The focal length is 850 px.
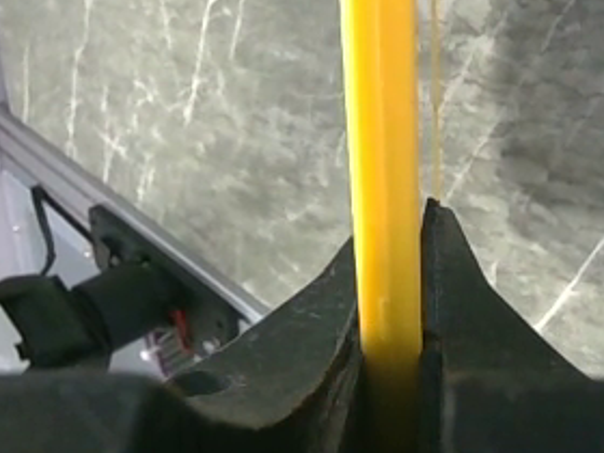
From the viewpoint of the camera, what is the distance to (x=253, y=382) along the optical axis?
0.257ft

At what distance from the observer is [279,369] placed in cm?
8.2

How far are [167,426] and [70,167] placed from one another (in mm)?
798

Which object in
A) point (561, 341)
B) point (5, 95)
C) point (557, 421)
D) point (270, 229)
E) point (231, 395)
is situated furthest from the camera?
point (5, 95)

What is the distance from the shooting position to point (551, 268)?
1.333ft

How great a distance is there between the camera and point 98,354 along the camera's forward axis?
68.1 centimetres

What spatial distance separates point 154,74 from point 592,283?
368mm

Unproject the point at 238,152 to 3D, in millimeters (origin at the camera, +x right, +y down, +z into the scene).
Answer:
(-42, -51, 584)

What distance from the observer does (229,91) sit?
563 millimetres

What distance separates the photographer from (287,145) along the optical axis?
536 mm

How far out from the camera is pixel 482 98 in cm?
39.7

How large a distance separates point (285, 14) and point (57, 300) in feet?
0.997

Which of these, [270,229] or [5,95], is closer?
[270,229]

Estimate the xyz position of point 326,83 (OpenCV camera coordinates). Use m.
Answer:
(0.014, -0.082, 0.482)

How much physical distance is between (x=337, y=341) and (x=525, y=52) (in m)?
0.306

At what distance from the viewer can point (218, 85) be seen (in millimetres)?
569

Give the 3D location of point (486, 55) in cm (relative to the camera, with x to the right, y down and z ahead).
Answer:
(8.6, -8.0, 38.4)

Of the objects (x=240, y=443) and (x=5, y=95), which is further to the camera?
(x=5, y=95)

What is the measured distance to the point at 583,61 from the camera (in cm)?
34.4

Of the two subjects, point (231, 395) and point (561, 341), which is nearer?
point (231, 395)

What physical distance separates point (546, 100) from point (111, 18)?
0.389 m

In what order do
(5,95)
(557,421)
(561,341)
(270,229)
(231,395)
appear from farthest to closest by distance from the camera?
(5,95) > (270,229) > (561,341) > (231,395) > (557,421)

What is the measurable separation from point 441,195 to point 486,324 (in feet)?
1.179
